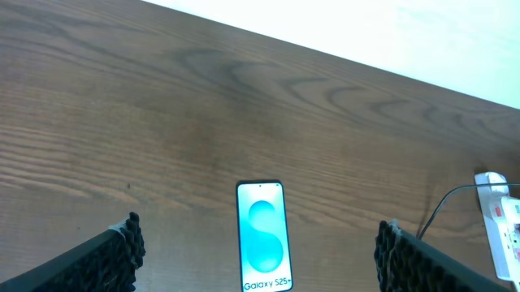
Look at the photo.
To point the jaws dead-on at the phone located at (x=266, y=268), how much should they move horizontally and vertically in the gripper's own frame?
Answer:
right: 0.006 m, down: 0.252 m
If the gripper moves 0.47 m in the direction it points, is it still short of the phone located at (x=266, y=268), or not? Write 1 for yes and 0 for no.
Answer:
0
